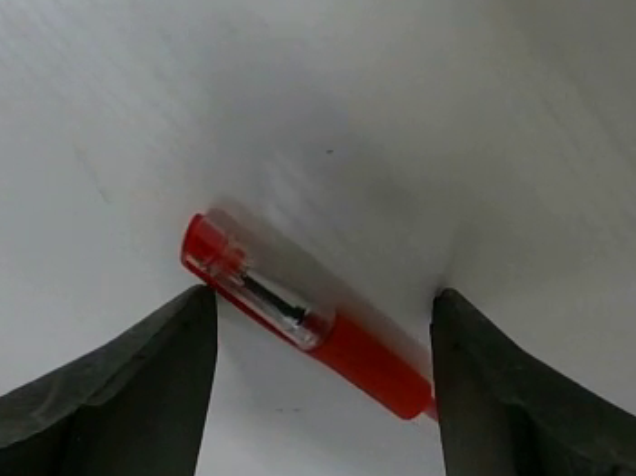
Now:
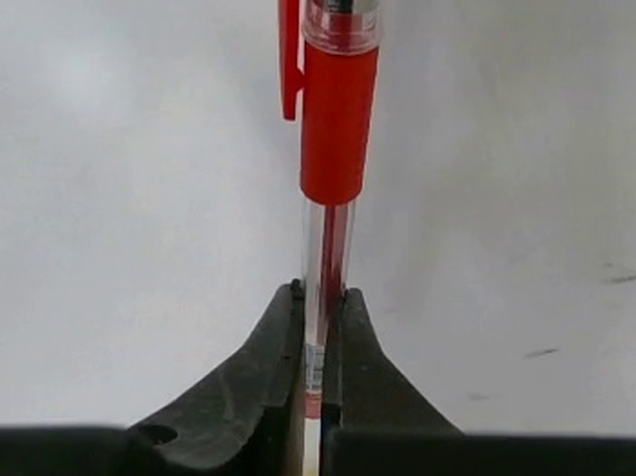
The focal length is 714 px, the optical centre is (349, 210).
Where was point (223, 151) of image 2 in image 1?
hidden
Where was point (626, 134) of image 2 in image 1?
[570, 321]
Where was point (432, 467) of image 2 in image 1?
on the gripper
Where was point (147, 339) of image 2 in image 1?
out of view
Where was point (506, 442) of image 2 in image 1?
on the gripper
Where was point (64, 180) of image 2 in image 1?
hidden
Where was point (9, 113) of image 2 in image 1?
out of view
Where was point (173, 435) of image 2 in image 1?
on the gripper
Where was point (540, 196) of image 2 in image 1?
hidden
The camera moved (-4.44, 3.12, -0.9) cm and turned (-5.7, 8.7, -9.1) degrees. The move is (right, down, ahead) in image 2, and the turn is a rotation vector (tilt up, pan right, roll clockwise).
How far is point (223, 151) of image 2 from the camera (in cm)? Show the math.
Match in image 1: hidden, so can't triangulate
Estimated depth ~ 17.1 cm
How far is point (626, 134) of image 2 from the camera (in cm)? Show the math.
Match in image 1: (570, 321)
Lens distortion: small
Without the rotation = (570, 321) rotated by (5.7, -8.7, 9.1) degrees = (440, 270)
Shift in x = 440 - 626 = -186 px
Pixels from centre = 440 - 349 = 91 px
Depth = (focal length * move right - pixels from centre * move ahead) / shift = (714 * (-4.44) - 91 * (-0.9)) / (-186) = (-3170.16 - (-81.9)) / (-186) = -3088.26 / (-186) = 16.6 cm
